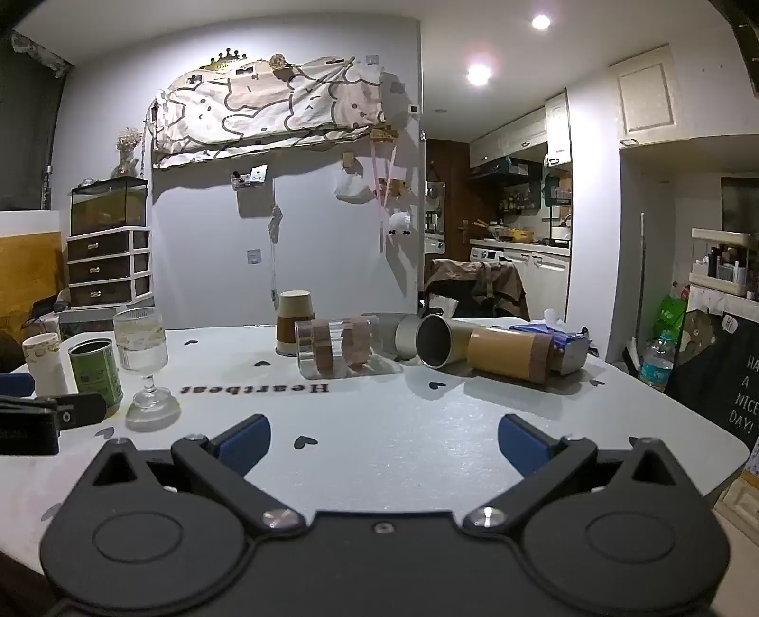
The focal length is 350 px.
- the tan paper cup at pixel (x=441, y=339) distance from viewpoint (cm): 55.0
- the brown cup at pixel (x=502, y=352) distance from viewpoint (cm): 48.5
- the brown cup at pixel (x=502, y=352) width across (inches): 2.6
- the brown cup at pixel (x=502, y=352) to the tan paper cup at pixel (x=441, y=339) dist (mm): 104
